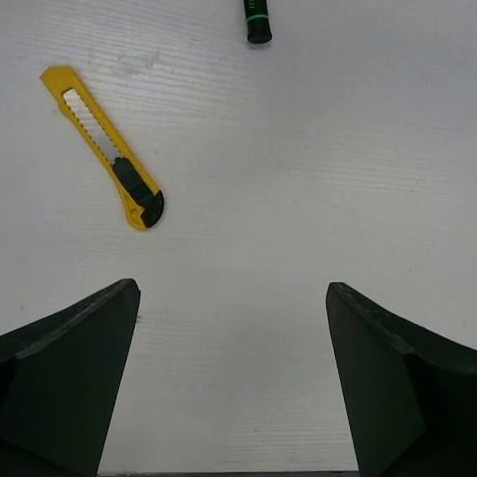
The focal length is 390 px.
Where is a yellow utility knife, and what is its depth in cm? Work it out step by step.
Location: (141, 194)
Endpoints: (58, 65), (154, 223)
Span in pixels = sqrt((154 - 58)^2 + (223 - 65)^2) = 185 px
Physical span: about 12.7 cm
Distance from the camera = focal length * physical span / span in pixels = 390 * 12.7 / 185 = 26.8 cm
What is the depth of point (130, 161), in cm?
27.8
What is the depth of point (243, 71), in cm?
28.7
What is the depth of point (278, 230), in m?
0.309
